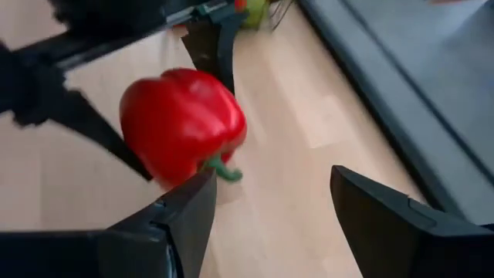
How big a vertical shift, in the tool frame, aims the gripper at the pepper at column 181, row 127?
0.014 meters up
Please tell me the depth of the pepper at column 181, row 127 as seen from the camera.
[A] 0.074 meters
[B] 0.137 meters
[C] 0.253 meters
B
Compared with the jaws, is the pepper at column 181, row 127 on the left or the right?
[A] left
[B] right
A
